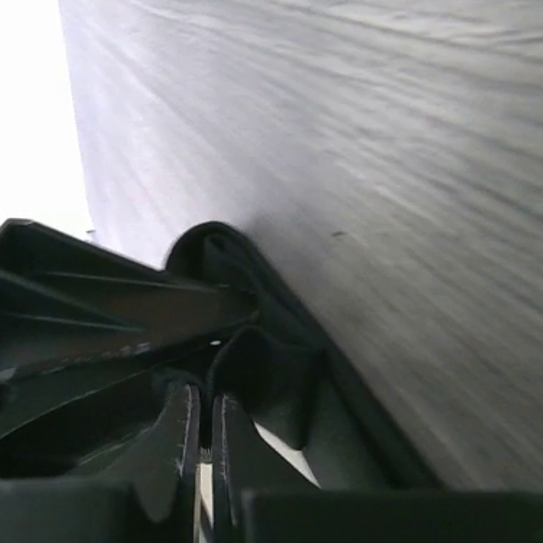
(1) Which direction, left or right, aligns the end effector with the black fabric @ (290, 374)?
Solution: Easy: right.
